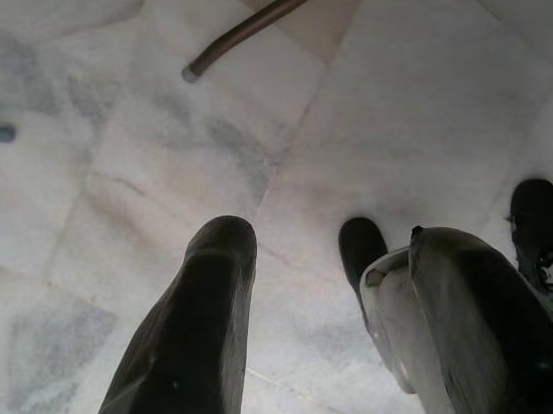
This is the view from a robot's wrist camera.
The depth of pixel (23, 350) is 70 cm.
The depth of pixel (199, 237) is 10 cm.
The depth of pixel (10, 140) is 69 cm.
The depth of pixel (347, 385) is 65 cm.
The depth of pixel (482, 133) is 62 cm.
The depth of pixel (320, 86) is 64 cm.
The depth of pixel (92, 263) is 69 cm.
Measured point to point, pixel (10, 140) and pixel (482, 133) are 77 cm apart.
